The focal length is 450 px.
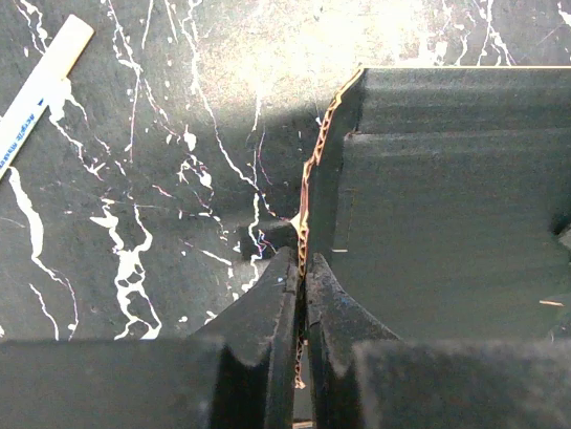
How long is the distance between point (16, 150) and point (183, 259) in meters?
0.099

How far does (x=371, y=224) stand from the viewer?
18.3cm

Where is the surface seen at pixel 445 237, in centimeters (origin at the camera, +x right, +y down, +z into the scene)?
(7.0, 1.0, 19.3)

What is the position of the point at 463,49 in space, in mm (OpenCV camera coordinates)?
(100, -92, 246)

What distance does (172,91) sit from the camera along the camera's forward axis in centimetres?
23.6

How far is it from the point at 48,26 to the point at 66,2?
15 millimetres

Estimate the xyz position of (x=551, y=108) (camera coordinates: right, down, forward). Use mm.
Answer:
(101, -40, 166)

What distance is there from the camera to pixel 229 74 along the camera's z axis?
23.7cm

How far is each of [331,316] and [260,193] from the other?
0.166 m

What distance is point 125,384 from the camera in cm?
3.2

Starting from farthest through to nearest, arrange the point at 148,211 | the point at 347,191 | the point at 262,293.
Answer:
1. the point at 148,211
2. the point at 347,191
3. the point at 262,293

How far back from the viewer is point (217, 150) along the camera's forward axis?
24.5cm

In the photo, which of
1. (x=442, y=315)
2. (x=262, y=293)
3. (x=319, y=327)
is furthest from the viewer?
(x=442, y=315)

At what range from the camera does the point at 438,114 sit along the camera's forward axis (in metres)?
0.160

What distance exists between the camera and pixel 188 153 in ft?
0.799

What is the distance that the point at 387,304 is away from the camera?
8.32 inches

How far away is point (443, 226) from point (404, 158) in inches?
1.58

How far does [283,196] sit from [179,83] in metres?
0.081

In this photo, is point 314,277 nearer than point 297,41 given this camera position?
Yes

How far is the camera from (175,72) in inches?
9.21

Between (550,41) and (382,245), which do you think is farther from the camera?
(550,41)

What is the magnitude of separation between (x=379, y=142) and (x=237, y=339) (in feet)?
0.343

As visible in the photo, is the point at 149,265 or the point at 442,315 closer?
the point at 442,315
